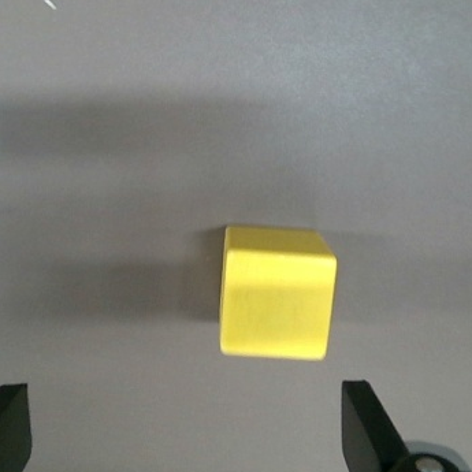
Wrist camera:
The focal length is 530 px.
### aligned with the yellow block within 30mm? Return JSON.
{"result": false}

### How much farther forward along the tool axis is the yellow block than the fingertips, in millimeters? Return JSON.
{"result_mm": 74}

